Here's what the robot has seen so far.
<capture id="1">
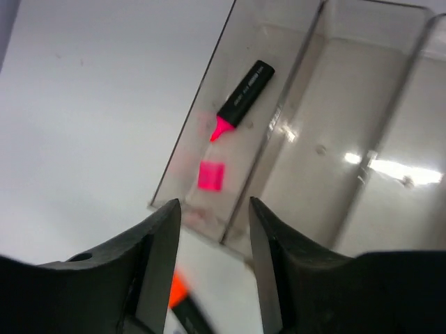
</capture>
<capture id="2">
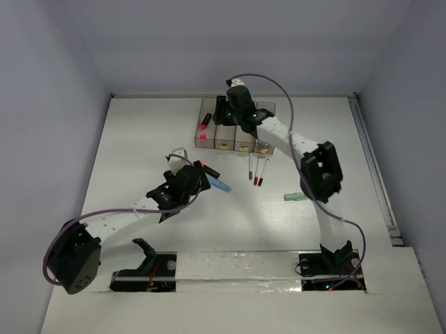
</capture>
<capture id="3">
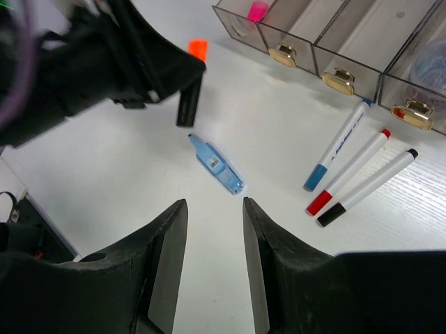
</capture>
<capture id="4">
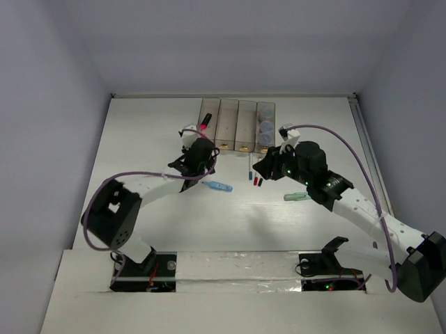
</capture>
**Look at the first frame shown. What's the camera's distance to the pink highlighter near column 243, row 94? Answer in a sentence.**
It's roughly 29 cm from the lens.

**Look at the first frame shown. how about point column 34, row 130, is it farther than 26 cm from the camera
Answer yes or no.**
Yes

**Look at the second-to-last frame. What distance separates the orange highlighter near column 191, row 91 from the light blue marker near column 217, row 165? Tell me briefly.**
Just about 11 cm.

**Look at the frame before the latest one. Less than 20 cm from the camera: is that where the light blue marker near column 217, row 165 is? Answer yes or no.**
No

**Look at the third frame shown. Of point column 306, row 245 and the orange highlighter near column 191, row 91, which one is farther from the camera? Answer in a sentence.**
The orange highlighter near column 191, row 91 is deeper.

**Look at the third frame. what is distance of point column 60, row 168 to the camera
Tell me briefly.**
Looks like 52 cm.

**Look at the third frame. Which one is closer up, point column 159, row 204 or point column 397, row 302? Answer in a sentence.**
Point column 397, row 302 is closer to the camera.

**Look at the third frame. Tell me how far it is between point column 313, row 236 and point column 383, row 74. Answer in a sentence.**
They're about 18 cm apart.

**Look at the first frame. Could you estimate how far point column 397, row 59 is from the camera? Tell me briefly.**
Around 25 cm.

